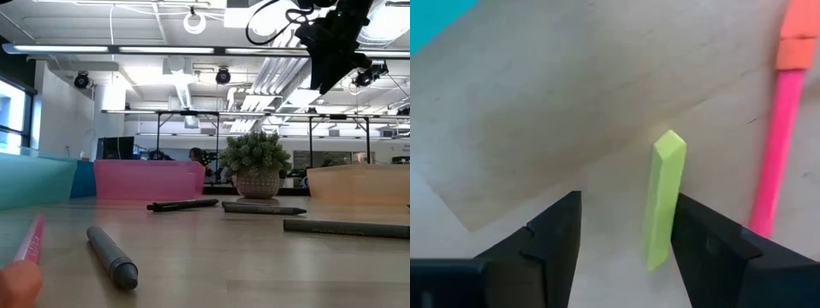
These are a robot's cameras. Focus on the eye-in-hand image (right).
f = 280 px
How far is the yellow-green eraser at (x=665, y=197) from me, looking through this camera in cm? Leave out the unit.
10.0

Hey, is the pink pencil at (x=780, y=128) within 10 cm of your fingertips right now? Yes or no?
yes

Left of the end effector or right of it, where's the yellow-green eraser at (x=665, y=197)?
right

